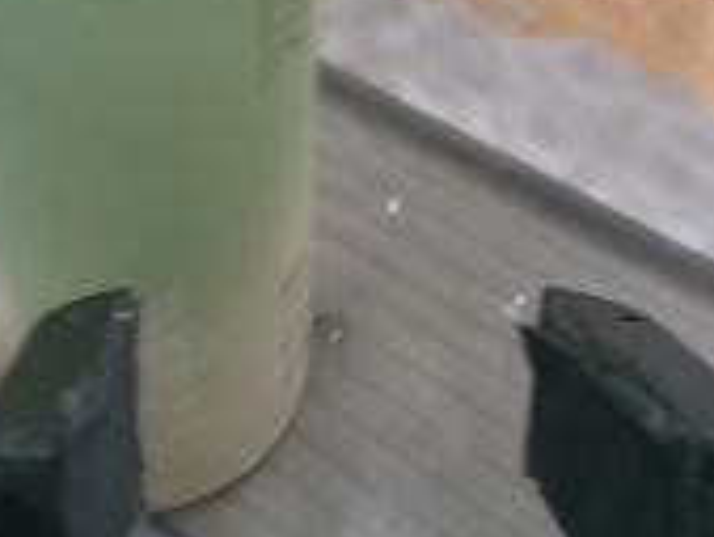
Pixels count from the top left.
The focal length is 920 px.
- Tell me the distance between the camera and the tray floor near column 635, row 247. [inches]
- 9.5in
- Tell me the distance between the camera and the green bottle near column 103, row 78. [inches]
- 3.9in
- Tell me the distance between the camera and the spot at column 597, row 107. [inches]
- 9.0in
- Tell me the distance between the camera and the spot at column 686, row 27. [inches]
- 7.9in
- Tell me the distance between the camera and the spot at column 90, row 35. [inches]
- 3.7in
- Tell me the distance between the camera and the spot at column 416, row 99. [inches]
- 10.4in
